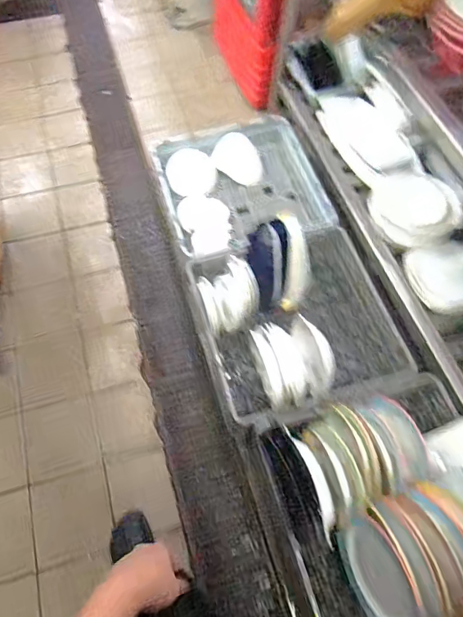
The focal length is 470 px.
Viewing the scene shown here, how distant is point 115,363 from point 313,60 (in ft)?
3.725

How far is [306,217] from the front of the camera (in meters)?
1.491

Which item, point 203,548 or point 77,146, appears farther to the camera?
point 77,146

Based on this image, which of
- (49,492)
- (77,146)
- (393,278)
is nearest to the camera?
(49,492)

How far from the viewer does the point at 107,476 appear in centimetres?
122.0

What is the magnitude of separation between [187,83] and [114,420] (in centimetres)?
132.8

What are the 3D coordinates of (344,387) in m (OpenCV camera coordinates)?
(0.293, 0.205, 1.258)

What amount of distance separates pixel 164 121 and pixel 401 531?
1.511m

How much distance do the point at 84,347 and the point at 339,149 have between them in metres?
1.005

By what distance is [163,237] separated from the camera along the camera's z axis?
1.531 meters

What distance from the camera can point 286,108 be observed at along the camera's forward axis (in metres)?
1.633

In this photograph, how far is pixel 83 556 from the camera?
114.3 cm

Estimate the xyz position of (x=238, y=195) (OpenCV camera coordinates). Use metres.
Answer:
(0.020, -0.371, 1.524)

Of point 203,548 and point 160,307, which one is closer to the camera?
point 203,548

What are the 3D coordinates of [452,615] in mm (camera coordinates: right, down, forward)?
(392, 548, 893)

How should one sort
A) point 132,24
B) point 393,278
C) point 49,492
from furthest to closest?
point 132,24 → point 393,278 → point 49,492

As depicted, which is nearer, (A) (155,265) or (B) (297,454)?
(B) (297,454)

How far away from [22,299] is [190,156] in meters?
0.709

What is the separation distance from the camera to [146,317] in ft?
4.681

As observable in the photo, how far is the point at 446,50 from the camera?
1029mm

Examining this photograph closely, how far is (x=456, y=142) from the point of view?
972mm

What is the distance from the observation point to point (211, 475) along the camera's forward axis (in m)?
1.252

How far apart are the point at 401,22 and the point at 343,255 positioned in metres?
0.594
